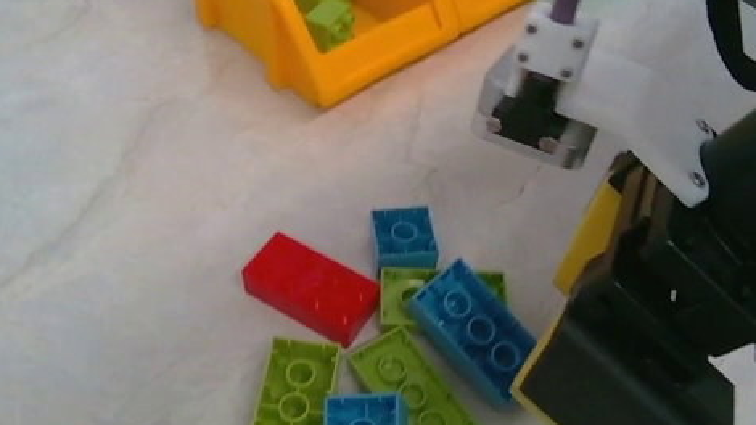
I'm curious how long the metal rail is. I don't see a metal rail.
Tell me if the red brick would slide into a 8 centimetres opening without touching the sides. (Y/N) Y
